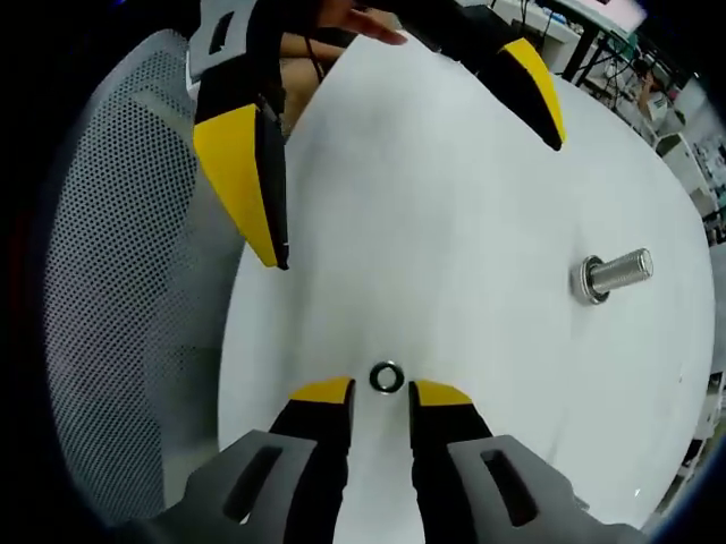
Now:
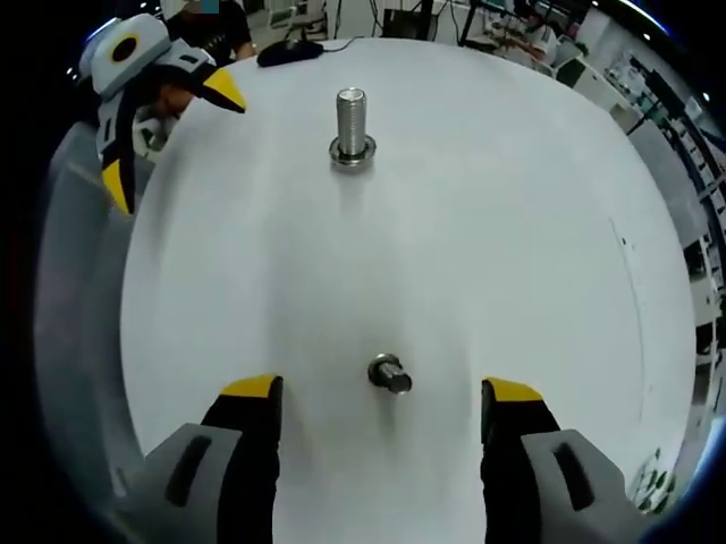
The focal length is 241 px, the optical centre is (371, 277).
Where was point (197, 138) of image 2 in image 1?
[376, 125]
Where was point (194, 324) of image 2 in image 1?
[383, 440]
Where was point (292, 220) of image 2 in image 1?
[531, 348]
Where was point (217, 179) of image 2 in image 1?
[434, 232]
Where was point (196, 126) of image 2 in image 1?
[366, 101]
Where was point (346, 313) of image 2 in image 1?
[538, 445]
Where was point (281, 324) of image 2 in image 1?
hidden
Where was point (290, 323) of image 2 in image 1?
hidden
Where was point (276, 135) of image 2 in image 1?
[512, 196]
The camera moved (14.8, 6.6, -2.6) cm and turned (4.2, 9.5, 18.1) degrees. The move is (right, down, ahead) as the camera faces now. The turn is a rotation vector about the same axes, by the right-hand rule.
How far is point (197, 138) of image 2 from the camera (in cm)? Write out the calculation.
Match in image 1: (376, 125)
Lens distortion: too large to triangulate
Depth by eye ≈ 19.5 cm
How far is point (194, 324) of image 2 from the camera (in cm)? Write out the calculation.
Match in image 1: (383, 440)
Lens distortion: too large to triangulate
Depth by eye ≈ 13.9 cm
